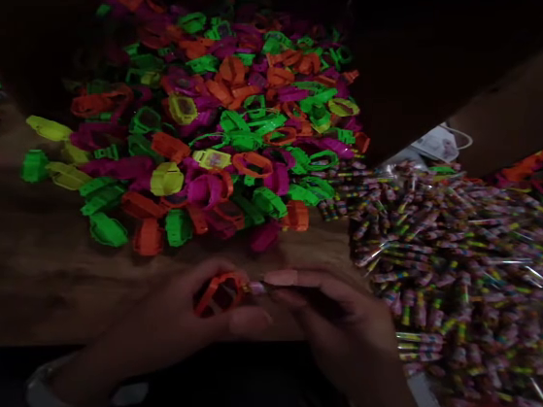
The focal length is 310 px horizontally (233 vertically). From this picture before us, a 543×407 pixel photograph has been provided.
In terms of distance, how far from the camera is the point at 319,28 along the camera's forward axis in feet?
2.086

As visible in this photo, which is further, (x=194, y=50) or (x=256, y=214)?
(x=194, y=50)

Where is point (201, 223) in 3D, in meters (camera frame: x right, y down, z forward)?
(-0.088, 0.033, 0.375)

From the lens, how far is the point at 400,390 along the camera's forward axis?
8.79 inches

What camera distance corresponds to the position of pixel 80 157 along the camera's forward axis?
14.41 inches

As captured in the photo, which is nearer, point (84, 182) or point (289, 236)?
point (84, 182)

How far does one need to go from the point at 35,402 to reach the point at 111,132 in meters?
0.360

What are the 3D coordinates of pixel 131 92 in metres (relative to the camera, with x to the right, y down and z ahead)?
(-0.199, -0.210, 0.401)

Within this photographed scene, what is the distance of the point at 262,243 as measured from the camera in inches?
15.54

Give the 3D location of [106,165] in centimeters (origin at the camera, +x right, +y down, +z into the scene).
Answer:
(-20.6, -6.3, 35.7)

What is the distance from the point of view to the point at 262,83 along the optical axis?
521mm

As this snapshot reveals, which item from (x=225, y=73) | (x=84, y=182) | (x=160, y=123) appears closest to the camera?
(x=84, y=182)

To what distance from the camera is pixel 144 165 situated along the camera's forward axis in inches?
14.81

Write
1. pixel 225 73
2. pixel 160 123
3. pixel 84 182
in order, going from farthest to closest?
pixel 225 73 > pixel 160 123 > pixel 84 182

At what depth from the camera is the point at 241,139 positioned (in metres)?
0.444

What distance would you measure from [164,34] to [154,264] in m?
0.472

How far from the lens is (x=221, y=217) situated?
374 millimetres

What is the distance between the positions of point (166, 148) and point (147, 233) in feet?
0.478

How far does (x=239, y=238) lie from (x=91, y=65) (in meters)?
0.447

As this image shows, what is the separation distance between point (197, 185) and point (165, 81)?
0.243m

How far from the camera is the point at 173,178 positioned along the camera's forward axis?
367mm

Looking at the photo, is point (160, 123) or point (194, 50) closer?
point (160, 123)

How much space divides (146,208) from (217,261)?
165 mm
